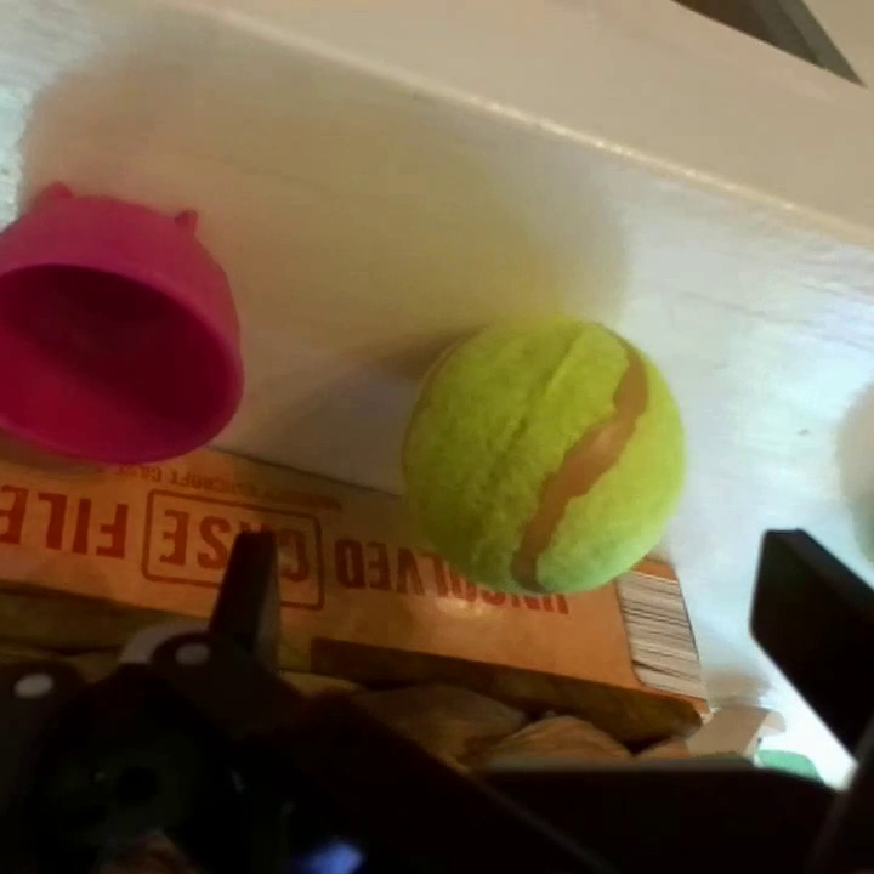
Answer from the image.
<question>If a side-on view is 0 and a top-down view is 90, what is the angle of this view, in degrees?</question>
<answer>About 40 degrees</answer>
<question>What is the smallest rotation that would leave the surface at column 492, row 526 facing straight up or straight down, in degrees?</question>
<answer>About 34 degrees</answer>
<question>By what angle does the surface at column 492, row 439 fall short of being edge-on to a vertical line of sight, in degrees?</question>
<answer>About 31 degrees</answer>
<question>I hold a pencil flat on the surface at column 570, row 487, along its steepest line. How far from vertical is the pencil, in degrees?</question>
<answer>About 52 degrees</answer>
